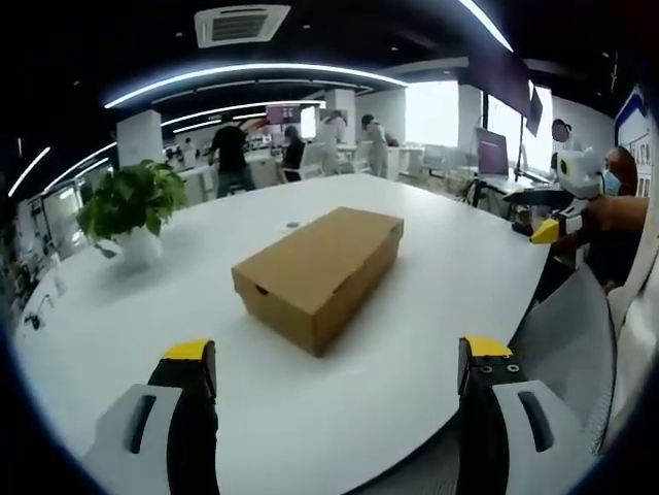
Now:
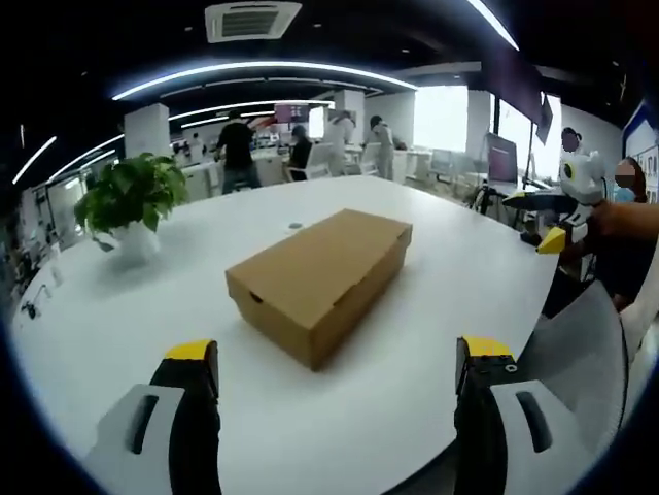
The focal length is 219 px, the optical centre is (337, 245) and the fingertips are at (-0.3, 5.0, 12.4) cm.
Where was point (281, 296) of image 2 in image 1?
[284, 288]
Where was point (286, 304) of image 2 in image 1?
[289, 294]
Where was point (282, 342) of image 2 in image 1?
[285, 332]
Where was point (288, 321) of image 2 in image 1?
[292, 308]
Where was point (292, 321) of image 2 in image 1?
[296, 307]
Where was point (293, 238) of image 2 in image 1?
[290, 237]
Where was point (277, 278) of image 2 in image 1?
[279, 273]
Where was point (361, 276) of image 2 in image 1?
[356, 269]
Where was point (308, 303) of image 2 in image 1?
[309, 293]
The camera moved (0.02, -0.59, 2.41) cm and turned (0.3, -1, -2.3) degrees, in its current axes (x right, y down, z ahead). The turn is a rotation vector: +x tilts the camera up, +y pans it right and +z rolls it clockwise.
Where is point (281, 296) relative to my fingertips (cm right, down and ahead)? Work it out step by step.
Same point in image 1: (284, 288)
Lens distortion: small
Without the rotation = (284, 288) rotated by (-0.3, 1, 2.3) degrees = (286, 287)
Disparity in y = 287 - 296 = -9 px, too small to triangulate
Depth ~ 23.0 cm
Right of the camera ~ -6.1 cm
Down from the camera ~ 5.5 cm
Offset = (right, down, depth) - fingertips = (-6.1, 5.5, 23.0) - (-0.3, 5.0, 12.4) = (-5.8, 0.5, 10.6) cm
Is that point where the fingertips would close? no
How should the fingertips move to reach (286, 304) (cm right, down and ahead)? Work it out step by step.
Same point in image 1: (289, 294)
Lens distortion: too large to triangulate
Depth ~ 21.9 cm
Right of the camera ~ -5.3 cm
Down from the camera ~ 6.1 cm
Offset = (right, down, depth) - fingertips = (-5.3, 6.1, 21.9) - (-0.3, 5.0, 12.4) = (-5.0, 1.1, 9.5) cm
Is that point where the fingertips would close? no
